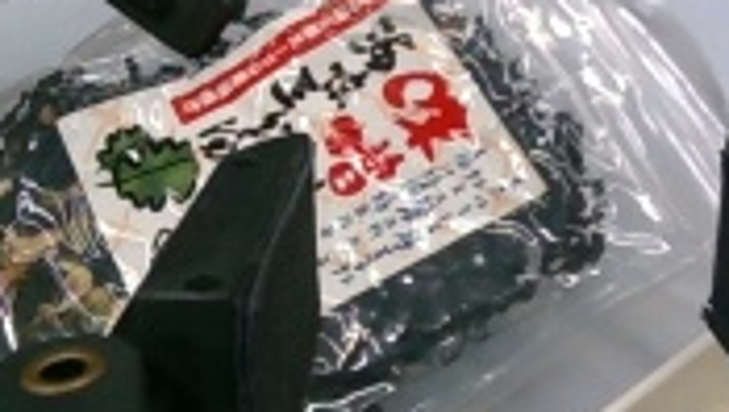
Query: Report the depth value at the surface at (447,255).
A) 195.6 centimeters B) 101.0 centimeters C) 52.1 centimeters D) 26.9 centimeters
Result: D) 26.9 centimeters
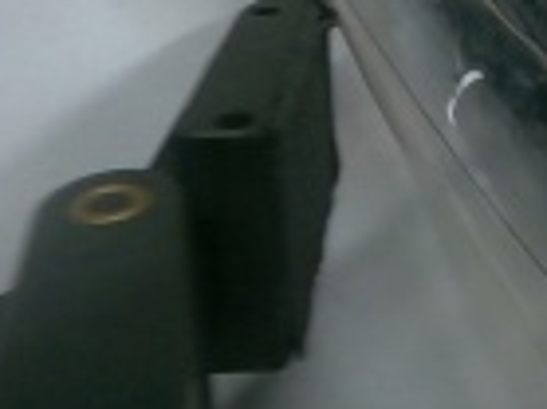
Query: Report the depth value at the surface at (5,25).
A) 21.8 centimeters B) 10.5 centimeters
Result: B) 10.5 centimeters
